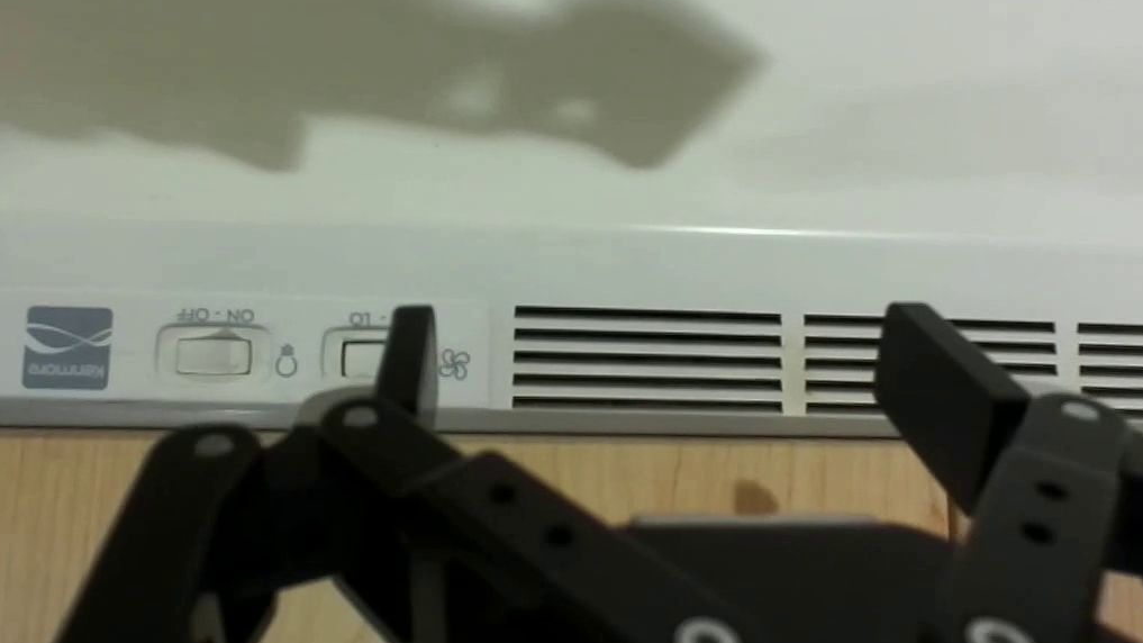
Width-wise, the logo badge comes in at 2.3 centimeters.
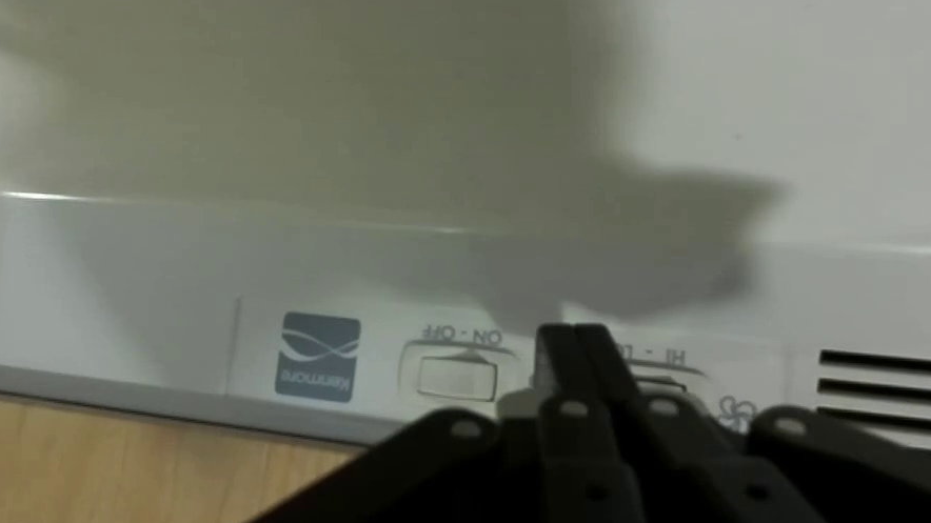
Width-wise, the Kenmore badge comes in at 2.3 centimeters.
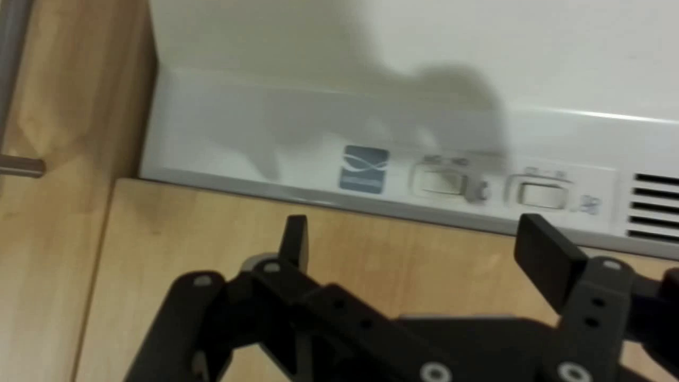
Width-wise, the blue-grey label comes in at 2.2 centimeters.
